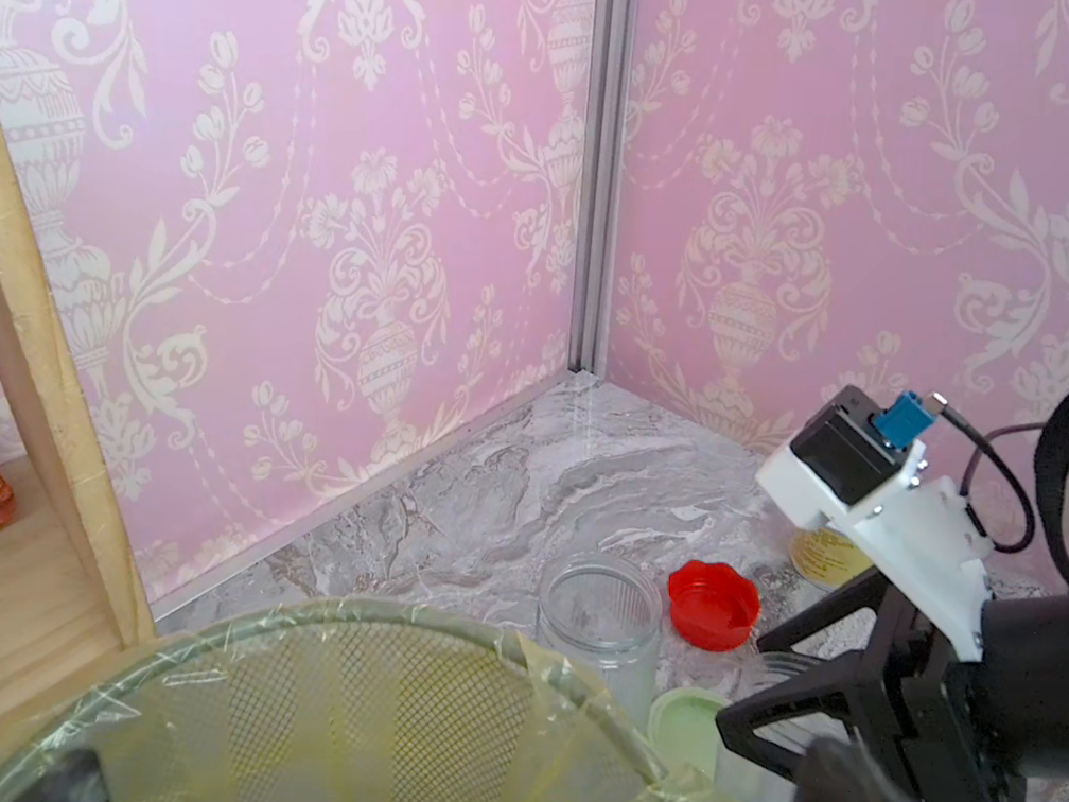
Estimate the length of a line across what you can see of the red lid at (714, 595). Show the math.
Actual span ≈ 7.0 cm
Opposite edges: (714, 563), (714, 651)
Span in pixels = 651 - 563 = 88 px
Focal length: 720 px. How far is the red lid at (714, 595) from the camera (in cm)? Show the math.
Depth = focal length · actual span / span in pixels = 720 · 7.0 / 88 = 57.3 cm
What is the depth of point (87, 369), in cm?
55.0
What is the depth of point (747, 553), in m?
0.67
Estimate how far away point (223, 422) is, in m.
0.65
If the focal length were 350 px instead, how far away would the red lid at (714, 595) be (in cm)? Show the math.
Depth = focal length · actual span / span in pixels = 350 · 7.0 / 88 = 27.8 cm
